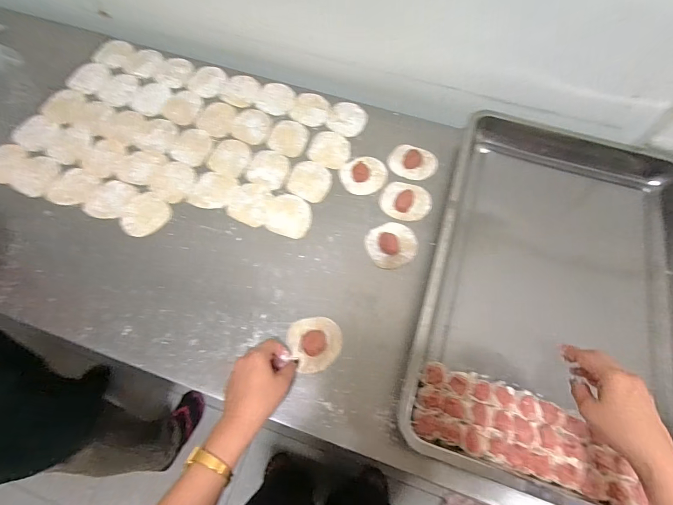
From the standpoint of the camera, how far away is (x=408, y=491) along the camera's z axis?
1079 millimetres

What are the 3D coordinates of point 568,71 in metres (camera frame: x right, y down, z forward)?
(0.406, -0.316, 0.619)

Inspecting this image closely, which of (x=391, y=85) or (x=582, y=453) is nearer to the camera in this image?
(x=582, y=453)

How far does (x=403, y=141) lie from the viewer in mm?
686

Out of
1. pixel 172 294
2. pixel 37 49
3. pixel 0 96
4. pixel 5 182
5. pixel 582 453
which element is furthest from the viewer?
pixel 37 49

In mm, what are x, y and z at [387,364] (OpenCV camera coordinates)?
(72, 159, 501)

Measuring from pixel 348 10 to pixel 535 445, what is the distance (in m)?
0.78

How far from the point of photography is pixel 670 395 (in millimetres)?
477

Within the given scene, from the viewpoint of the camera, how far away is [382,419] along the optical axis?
0.47 meters

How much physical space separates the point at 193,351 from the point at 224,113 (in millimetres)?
456

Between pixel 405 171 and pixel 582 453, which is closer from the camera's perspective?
pixel 582 453

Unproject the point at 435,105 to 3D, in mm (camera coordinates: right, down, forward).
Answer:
(195, -290, 698)

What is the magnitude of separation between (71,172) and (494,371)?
2.517 feet

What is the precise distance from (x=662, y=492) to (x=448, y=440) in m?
0.20

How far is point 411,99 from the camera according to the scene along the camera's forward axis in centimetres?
71.0

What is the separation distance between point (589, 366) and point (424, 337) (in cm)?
18.2

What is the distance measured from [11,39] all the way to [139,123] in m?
0.37

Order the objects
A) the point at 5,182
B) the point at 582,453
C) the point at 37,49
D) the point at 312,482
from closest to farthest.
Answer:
the point at 582,453, the point at 5,182, the point at 37,49, the point at 312,482

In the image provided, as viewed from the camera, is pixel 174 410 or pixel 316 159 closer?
pixel 316 159

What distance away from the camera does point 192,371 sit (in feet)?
1.61

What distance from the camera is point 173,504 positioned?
0.32m

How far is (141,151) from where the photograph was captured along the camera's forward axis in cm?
64.8

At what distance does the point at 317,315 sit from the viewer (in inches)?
20.92
